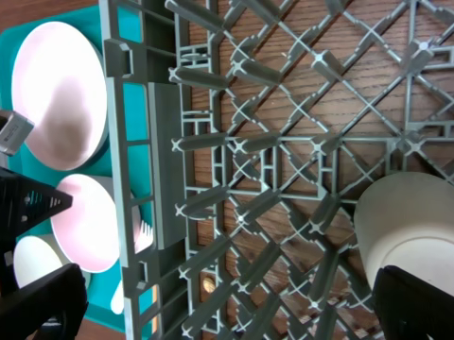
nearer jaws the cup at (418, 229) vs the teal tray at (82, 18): cup
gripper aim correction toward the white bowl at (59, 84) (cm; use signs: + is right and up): [-23.0, +0.5]
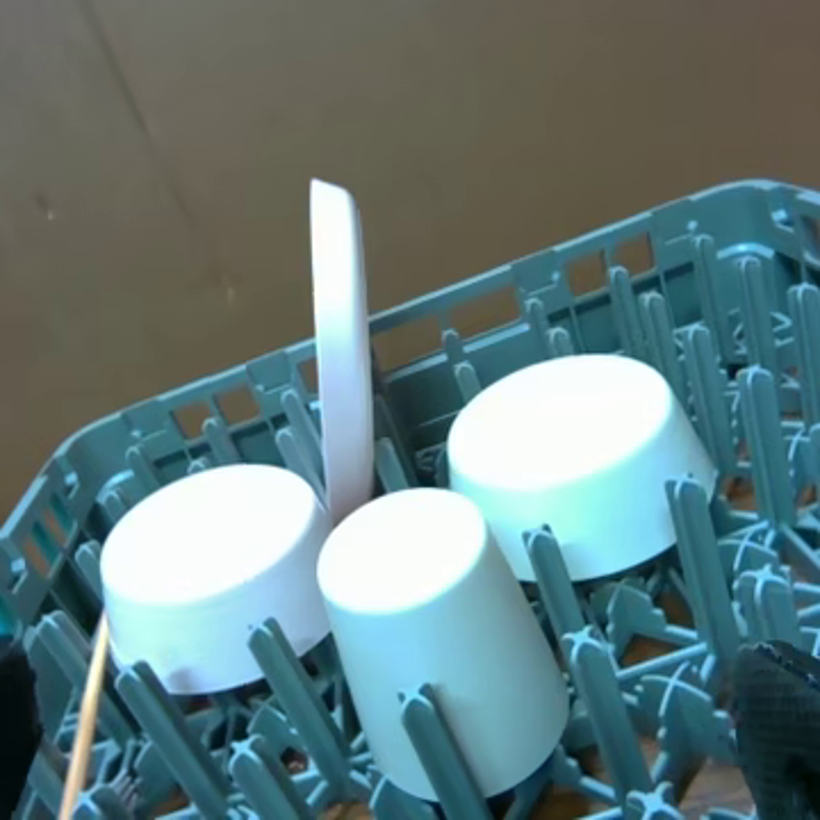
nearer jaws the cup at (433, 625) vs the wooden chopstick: cup
